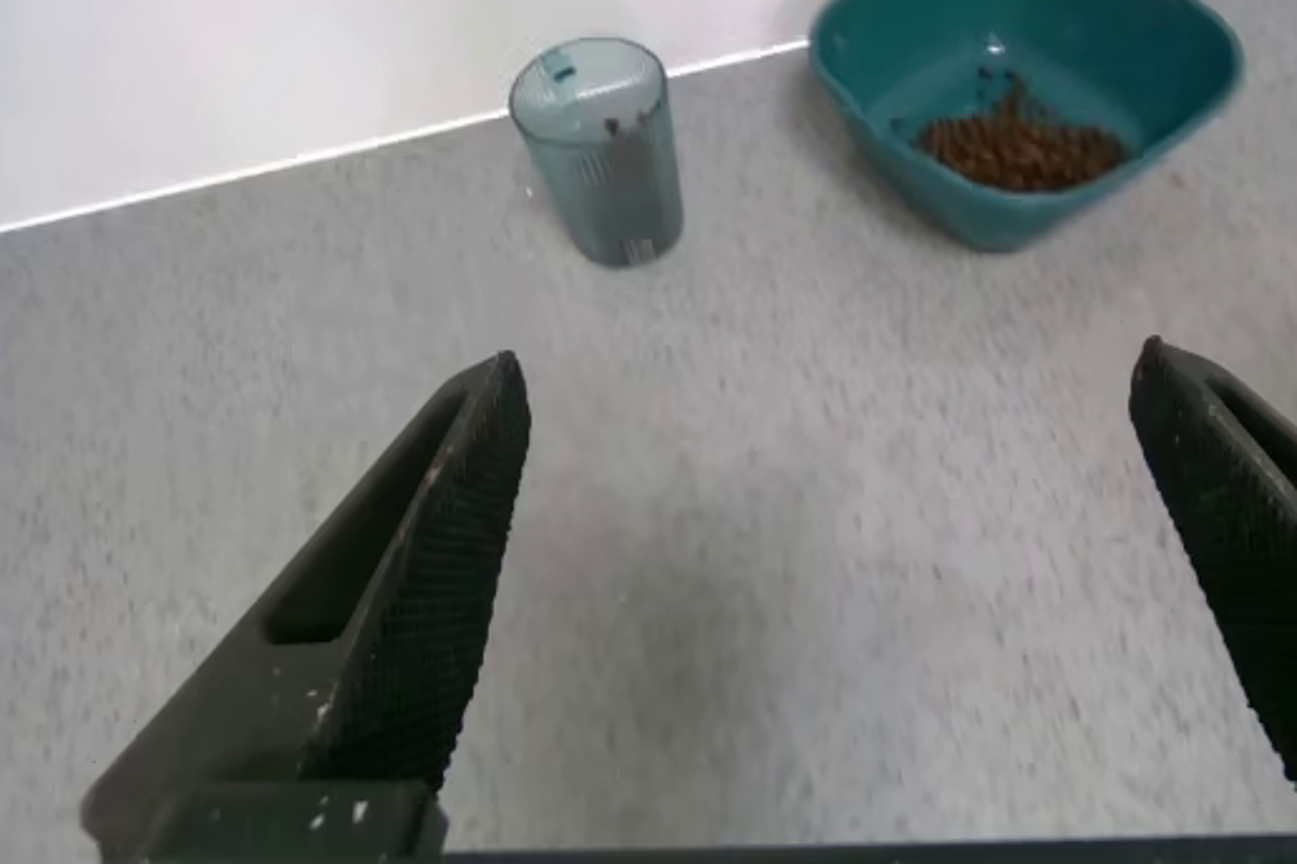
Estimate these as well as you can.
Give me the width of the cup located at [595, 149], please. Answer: ~75 millimetres
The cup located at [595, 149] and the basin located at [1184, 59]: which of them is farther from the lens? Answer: the basin
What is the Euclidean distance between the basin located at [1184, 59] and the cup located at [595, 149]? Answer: ~346 millimetres
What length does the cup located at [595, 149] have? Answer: ~128 millimetres
